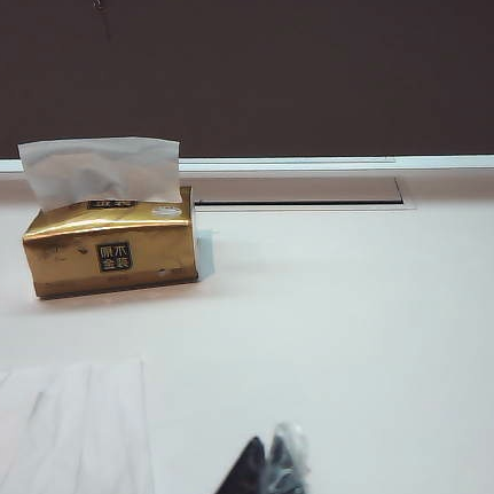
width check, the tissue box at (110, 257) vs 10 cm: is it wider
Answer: no
